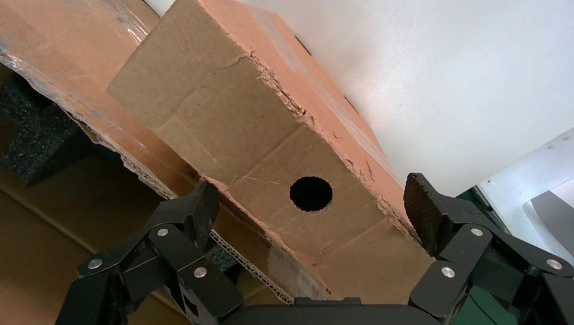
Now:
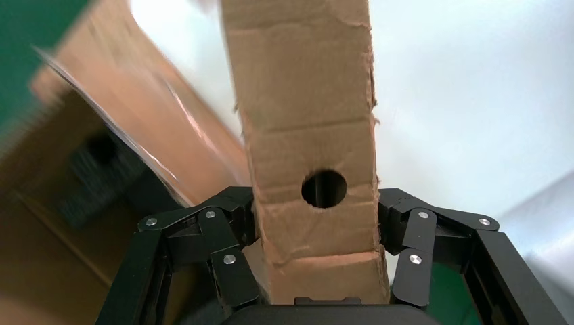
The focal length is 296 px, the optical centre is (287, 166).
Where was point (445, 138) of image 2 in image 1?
[482, 43]
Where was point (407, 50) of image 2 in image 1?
out of view
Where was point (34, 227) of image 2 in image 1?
out of view
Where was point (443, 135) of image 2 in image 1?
[481, 39]
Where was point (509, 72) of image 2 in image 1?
out of view
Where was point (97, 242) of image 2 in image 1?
[57, 196]
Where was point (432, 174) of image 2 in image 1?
[460, 94]
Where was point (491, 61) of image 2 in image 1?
out of view
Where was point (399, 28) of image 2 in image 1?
out of view
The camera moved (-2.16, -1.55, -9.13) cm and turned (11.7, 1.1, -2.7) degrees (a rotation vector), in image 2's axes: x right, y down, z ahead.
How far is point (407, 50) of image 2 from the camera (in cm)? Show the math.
Same point in image 1: out of view, so can't triangulate
Depth by eye ≈ 39.0 cm
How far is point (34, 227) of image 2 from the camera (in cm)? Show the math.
Same point in image 1: out of view, so can't triangulate
Depth by eye ≈ 43.6 cm
